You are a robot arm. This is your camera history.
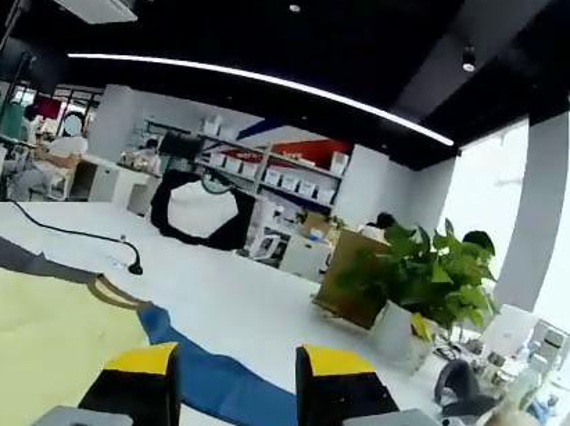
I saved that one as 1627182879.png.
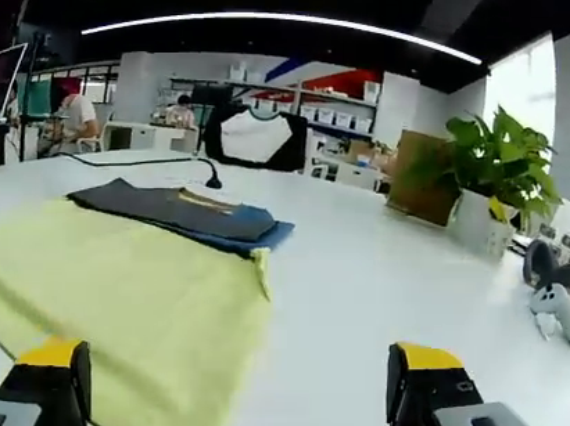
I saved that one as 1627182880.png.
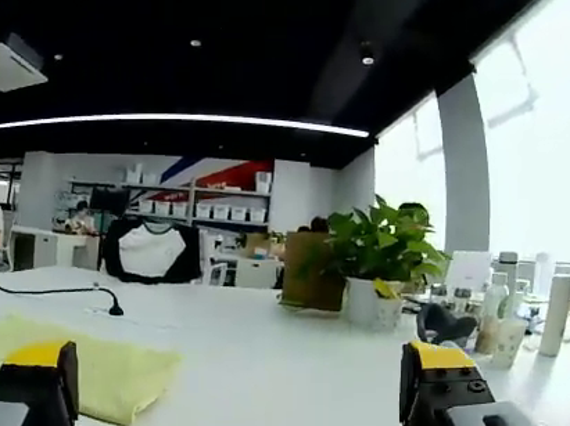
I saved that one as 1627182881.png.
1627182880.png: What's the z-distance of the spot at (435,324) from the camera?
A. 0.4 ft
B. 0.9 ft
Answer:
B.
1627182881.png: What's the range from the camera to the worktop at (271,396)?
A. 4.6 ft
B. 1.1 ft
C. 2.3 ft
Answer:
B.
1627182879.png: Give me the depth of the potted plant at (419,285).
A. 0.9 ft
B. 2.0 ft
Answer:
B.
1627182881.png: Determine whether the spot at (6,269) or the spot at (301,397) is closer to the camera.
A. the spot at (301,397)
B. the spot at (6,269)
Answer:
A.
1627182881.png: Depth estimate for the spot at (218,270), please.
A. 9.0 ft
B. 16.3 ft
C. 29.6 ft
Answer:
A.
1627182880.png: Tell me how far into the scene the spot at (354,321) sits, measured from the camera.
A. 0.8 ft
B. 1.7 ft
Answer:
A.
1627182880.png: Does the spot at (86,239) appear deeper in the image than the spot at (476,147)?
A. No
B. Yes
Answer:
A.
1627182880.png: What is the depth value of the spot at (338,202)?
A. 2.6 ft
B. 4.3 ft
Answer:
A.
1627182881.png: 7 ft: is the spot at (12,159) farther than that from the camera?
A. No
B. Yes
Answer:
B.
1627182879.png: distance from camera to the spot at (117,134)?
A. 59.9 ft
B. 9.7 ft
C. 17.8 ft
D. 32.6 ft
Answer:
C.
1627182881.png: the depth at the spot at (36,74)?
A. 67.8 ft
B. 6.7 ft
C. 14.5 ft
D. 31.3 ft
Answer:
B.
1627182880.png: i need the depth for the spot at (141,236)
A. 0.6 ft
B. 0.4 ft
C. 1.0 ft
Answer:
C.
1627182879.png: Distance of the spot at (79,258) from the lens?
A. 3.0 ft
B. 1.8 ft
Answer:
B.
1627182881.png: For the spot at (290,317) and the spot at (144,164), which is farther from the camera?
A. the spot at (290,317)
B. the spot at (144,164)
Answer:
B.
